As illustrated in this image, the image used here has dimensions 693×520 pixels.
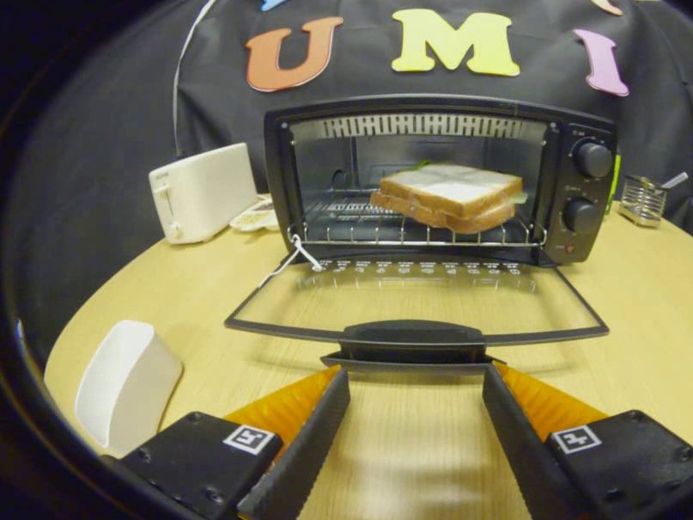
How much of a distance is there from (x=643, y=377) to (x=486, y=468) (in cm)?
15.1

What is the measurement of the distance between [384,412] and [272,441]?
91mm

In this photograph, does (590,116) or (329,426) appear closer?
(329,426)

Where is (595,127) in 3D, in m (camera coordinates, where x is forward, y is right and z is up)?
(0.141, 0.198, 0.138)

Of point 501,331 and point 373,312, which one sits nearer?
point 501,331

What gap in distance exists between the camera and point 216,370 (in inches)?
7.30

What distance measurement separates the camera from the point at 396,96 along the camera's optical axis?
7.56 inches

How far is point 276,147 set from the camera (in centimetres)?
23.9

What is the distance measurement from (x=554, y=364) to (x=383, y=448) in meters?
0.136

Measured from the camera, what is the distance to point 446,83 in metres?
0.542

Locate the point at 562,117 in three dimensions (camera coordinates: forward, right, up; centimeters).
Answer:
(15.1, 16.5, 14.2)

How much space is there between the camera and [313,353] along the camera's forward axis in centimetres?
19.7

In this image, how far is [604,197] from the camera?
0.172 metres

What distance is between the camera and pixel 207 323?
0.241m

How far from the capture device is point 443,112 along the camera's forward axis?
0.617 ft

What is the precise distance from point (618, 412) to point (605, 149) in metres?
0.243

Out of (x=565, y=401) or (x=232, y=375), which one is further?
(x=232, y=375)

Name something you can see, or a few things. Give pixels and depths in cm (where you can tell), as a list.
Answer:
- wire holder (642, 200)
- white container (124, 383)
- white string (288, 260)
- white toaster (203, 191): 40.5 cm
- small white plate (252, 217): 46.8 cm
- black door handle (412, 339)
